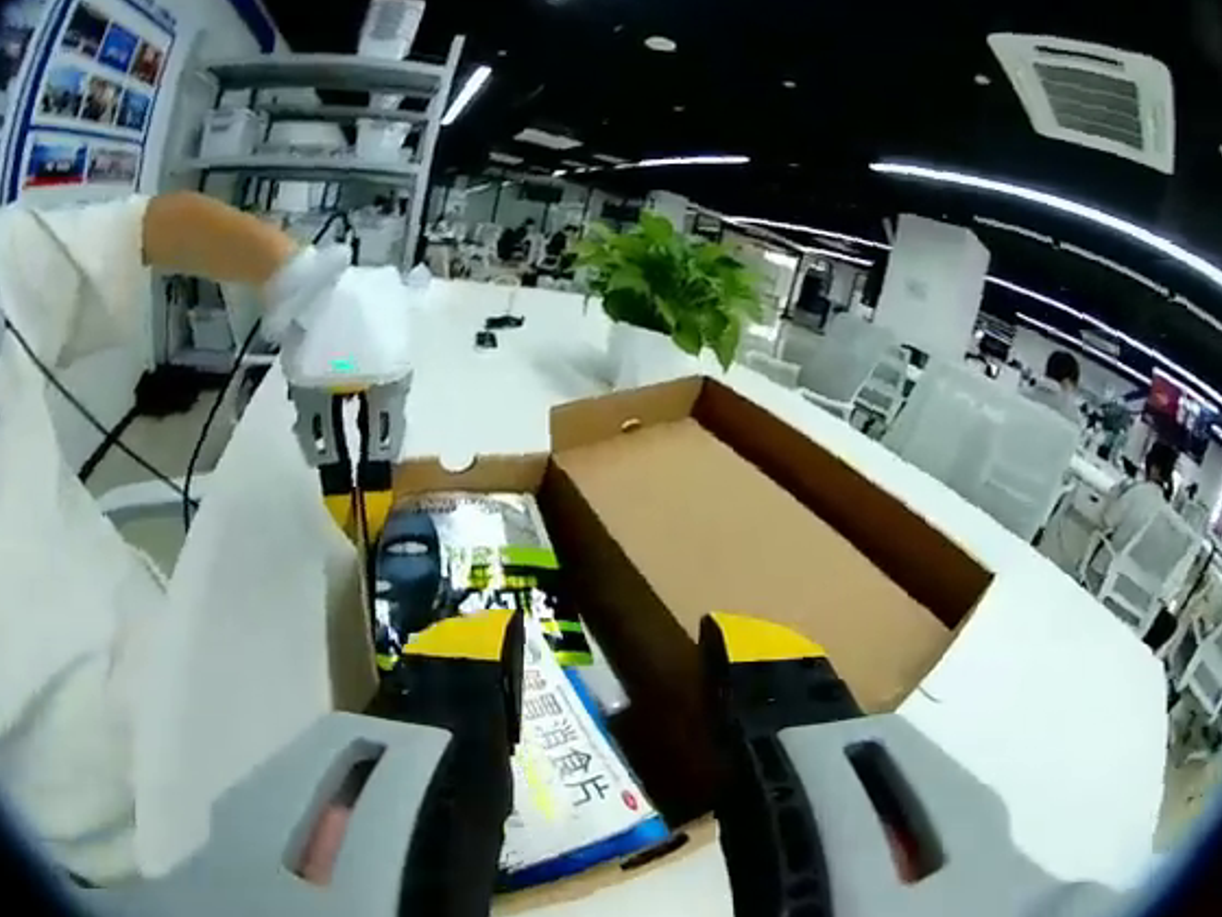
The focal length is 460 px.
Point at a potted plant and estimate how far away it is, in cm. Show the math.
Position in the image: (677, 295)
Edges: (604, 311), (748, 274)
Size in the image = sqrt((748 - 604)^2 + (311 - 274)^2) = 149 px
Real size ≈ 26.2 cm
Depth = focal length * real size / size in the image = 460 * 26.2 / 149 = 80.9 cm
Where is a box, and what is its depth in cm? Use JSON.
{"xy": [686, 503], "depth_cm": 31.9}
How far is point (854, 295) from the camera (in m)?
5.026
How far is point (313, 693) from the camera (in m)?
0.199
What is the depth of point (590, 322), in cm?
141.8
